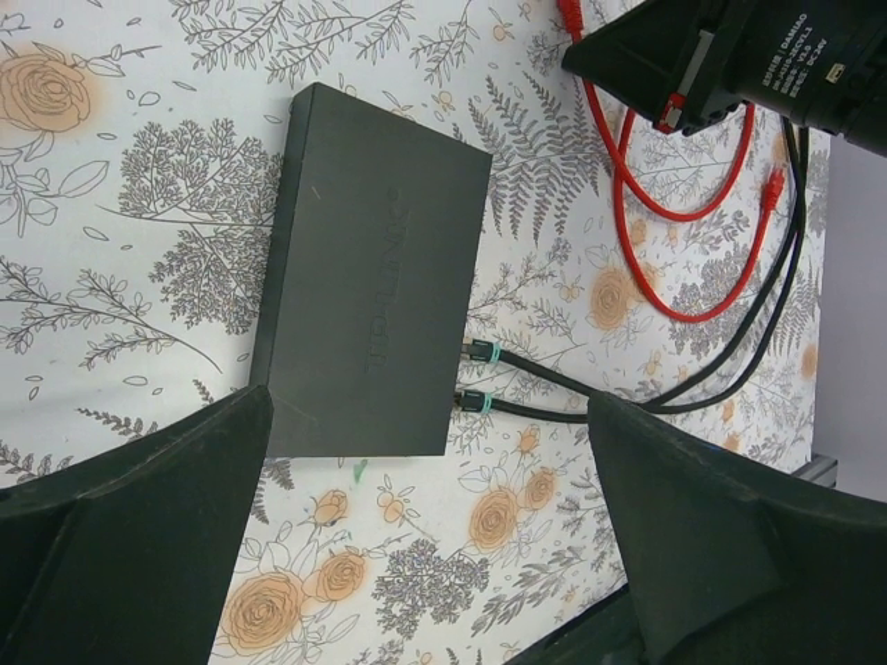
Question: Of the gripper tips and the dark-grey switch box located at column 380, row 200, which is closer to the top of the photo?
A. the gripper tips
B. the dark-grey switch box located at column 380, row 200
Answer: B

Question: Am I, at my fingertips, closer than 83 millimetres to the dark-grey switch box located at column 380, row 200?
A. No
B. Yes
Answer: A

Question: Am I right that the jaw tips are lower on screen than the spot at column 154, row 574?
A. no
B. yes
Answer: A

